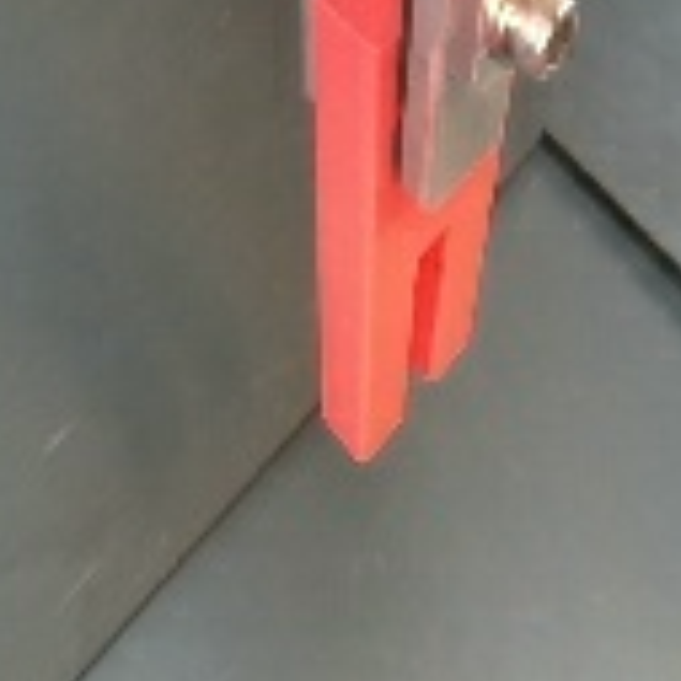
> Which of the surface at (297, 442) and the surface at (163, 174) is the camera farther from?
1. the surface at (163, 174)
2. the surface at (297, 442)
2. the surface at (297, 442)
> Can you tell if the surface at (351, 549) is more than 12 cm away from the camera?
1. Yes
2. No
1. Yes
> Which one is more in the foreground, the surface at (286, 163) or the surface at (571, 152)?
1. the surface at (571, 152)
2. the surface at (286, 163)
2. the surface at (286, 163)
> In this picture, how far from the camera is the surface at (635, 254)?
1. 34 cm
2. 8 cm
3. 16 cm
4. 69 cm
1. 34 cm
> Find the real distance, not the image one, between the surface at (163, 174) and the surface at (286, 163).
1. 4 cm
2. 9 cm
1. 4 cm
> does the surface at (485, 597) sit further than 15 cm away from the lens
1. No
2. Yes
2. Yes
